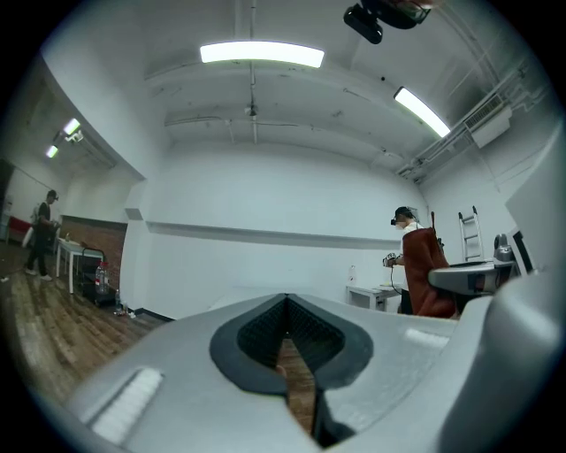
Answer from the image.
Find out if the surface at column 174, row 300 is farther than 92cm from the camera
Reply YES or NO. YES.
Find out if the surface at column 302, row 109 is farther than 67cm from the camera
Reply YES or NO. YES.
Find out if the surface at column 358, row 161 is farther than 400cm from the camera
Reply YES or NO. NO.
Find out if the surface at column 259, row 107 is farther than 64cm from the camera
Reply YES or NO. YES.
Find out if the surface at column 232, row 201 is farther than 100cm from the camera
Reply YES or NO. YES.
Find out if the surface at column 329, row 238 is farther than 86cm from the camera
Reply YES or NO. YES.
